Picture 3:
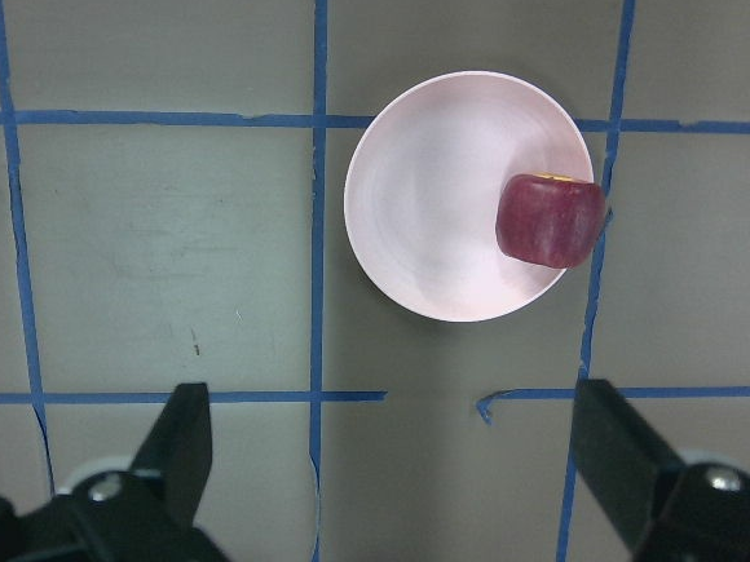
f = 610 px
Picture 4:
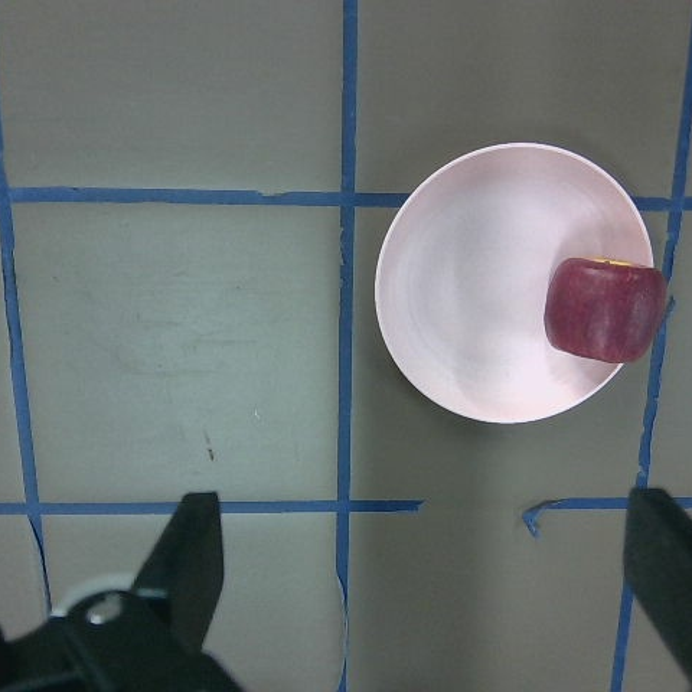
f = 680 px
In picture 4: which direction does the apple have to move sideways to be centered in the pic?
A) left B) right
A

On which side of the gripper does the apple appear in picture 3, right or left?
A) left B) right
B

